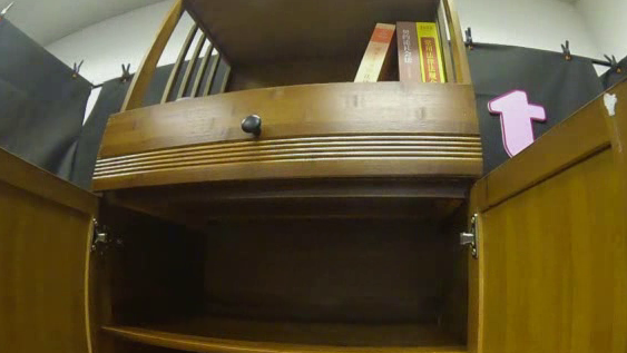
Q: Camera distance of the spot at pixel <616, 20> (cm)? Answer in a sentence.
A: The spot at pixel <616, 20> has a depth from the camera of 140.2 cm.
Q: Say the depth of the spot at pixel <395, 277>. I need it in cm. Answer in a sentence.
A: The scene depth at the spot at pixel <395, 277> is 71.7 cm.
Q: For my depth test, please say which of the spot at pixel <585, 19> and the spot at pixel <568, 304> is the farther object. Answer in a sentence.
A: Comparing the spot at pixel <568, 304> and the spot at pixel <585, 19>, the more distant object is the spot at pixel <585, 19>.
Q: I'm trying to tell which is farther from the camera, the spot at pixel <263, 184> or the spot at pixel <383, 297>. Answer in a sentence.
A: Of the spot at pixel <263, 184> and the spot at pixel <383, 297>, the camera is farther from the spot at pixel <383, 297>.
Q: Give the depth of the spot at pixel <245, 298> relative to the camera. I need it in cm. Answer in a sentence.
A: The spot at pixel <245, 298> is at a depth of 77.2 cm.
